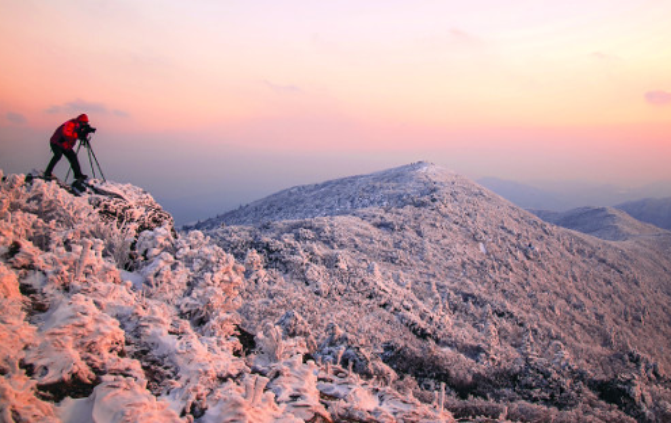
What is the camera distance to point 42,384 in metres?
4.65

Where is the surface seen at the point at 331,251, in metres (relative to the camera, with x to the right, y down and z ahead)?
(-0.20, 2.02, 20.03)

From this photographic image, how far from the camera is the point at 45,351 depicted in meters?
5.06

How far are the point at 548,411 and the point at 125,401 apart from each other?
11.5 meters

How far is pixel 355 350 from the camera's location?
1238 centimetres

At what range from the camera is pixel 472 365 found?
14370 mm

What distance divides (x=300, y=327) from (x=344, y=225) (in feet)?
41.3

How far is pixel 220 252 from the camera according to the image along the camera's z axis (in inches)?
492

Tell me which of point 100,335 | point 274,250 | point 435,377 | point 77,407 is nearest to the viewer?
point 77,407

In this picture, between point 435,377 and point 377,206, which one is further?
point 377,206

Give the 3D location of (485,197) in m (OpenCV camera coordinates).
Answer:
(13.67, -1.27, 36.04)

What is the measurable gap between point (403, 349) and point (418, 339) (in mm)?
1462

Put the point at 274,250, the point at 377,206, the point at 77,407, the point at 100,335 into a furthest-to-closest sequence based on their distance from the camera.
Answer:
the point at 377,206 → the point at 274,250 → the point at 100,335 → the point at 77,407

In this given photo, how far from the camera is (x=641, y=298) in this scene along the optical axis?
92.4 feet

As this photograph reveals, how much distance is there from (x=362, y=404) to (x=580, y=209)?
7651 cm

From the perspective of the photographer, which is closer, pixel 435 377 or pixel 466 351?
pixel 435 377

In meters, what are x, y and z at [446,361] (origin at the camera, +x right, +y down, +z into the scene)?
(3.90, 5.26, 13.98)

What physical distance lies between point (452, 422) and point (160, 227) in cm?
1067

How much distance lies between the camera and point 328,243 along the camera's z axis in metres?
21.9

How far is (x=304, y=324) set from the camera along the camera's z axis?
12.6 meters

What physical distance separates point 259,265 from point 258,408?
11434 mm

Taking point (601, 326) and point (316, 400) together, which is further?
point (601, 326)

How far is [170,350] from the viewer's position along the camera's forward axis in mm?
6498
